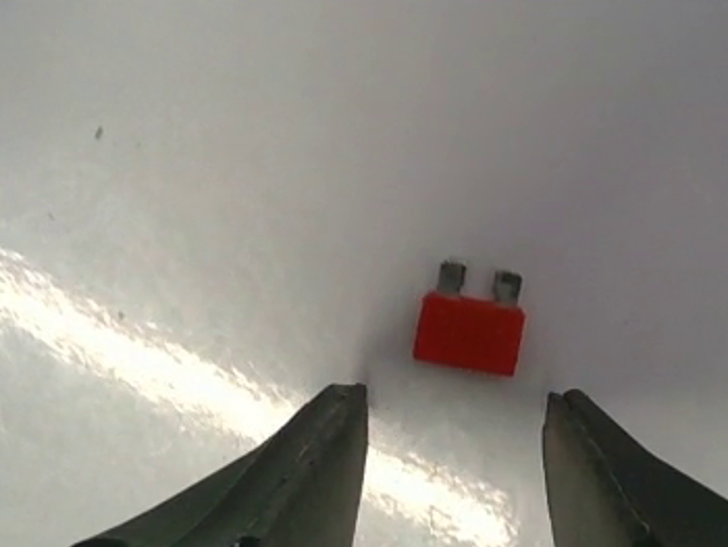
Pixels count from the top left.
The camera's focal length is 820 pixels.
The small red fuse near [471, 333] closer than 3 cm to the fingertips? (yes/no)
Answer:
yes
